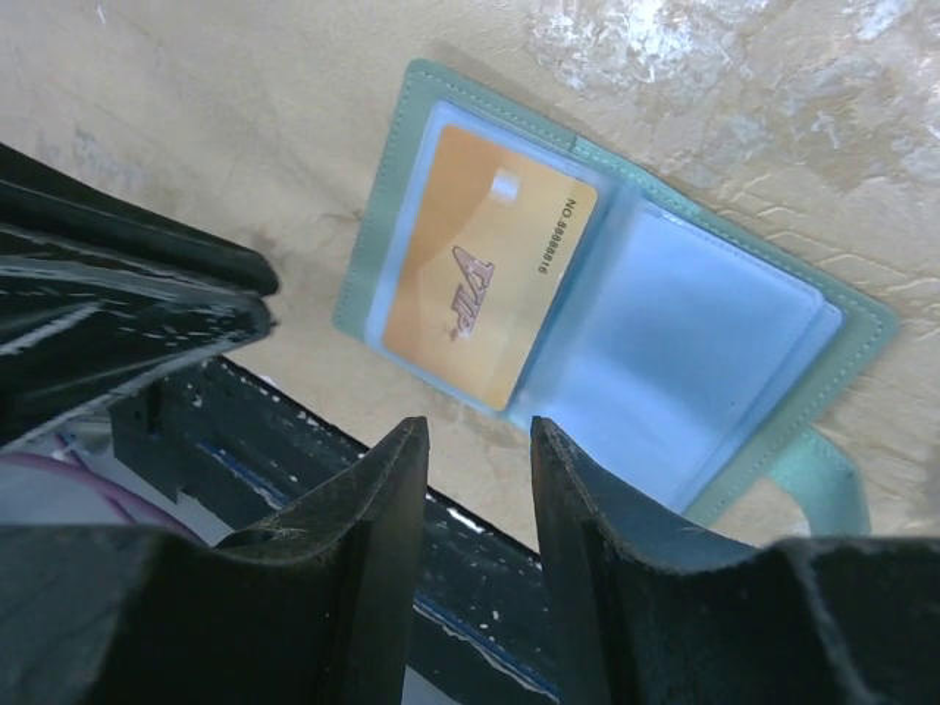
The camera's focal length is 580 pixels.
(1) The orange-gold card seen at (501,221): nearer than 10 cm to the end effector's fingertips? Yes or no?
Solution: yes
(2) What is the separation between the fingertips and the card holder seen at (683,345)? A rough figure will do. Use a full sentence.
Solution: From the end effector fingertips to the card holder seen at (683,345) it is 0.07 m.
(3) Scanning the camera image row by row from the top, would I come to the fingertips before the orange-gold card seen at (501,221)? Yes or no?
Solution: No.
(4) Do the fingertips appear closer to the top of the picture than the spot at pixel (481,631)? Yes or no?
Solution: Yes.
